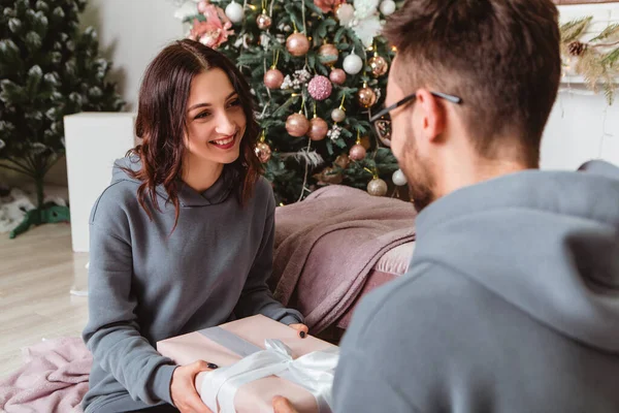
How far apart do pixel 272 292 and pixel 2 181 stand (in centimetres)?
329

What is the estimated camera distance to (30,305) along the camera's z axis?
2607 millimetres

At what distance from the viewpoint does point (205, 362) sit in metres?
1.19

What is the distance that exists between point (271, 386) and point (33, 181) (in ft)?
13.2

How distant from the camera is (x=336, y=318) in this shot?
176 centimetres

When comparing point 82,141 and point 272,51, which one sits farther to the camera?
point 82,141

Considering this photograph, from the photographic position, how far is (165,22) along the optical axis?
4145 mm

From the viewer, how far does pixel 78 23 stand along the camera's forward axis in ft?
13.1

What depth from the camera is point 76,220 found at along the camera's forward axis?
3.38 meters

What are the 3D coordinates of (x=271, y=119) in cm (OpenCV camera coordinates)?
(-17, -39, 280)

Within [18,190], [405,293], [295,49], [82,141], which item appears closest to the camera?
[405,293]

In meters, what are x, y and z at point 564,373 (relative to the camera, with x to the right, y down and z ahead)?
(0.24, 0.16, 0.59)

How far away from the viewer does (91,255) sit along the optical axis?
1420 millimetres

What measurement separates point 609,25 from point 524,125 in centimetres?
232

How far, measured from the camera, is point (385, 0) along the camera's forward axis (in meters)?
2.86

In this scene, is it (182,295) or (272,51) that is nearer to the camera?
(182,295)

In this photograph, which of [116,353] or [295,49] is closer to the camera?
[116,353]

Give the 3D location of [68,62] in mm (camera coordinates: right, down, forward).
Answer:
(-1465, -875, 3840)

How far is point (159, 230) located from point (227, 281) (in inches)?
8.6

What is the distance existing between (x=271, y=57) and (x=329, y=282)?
1.33 meters

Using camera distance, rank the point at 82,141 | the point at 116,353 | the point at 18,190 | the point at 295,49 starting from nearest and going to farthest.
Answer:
the point at 116,353 → the point at 295,49 → the point at 82,141 → the point at 18,190

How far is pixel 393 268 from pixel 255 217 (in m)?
0.41

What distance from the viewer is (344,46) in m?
2.76
